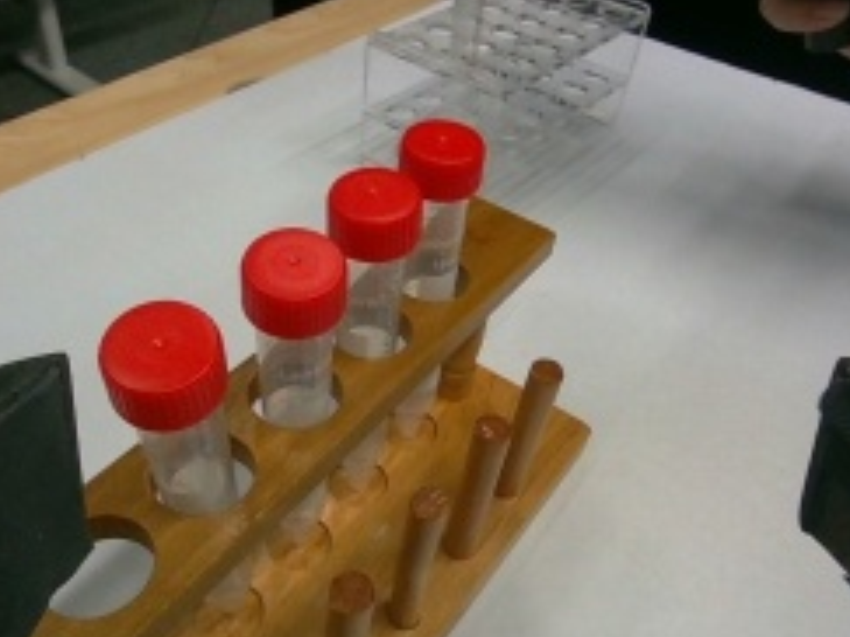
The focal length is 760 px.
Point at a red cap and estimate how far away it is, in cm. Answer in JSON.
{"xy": [162, 351], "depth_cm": 12.6}
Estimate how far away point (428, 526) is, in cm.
18.0
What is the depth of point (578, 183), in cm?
42.6
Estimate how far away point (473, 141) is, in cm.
18.3
